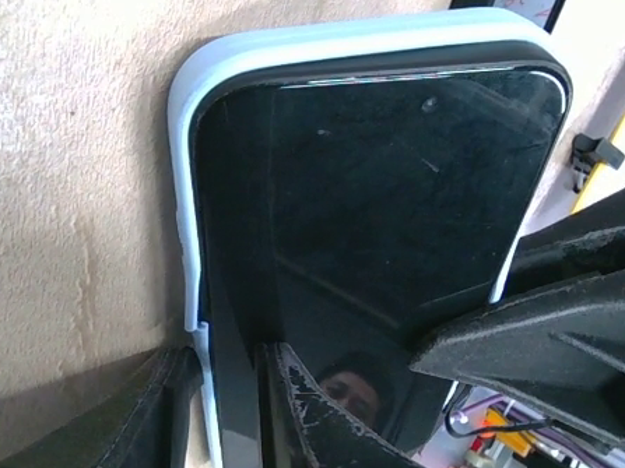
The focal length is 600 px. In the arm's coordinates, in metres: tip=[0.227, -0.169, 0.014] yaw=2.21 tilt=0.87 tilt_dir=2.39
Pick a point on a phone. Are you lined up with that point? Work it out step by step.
Phone: at (364, 130)
Where the gripper would land if lowered straight down: (225, 355)
Offset right in the picture ≈ 0.020 m
Offset up in the picture ≈ 0.060 m
Picture right, in the arm's axes = (cos(yaw), sin(yaw)) = (cos(2.21), sin(2.21)) = (-0.597, 0.803)
Picture up, in the arm's axes = (-sin(yaw), cos(yaw)) = (-0.803, -0.597)
Move = offset right × picture right + offset up × picture up = 0.020 × (-0.597, 0.803) + 0.060 × (-0.803, -0.597) = (-0.060, -0.020) m
New position = tip + move = (0.227, -0.169) + (-0.060, -0.020) = (0.167, -0.189) m
Distance to move = √((-0.060)² + (-0.020)²) = 0.063 m
Lined up (within 0.02 m)? 0.063 ≥ 0.02, so no
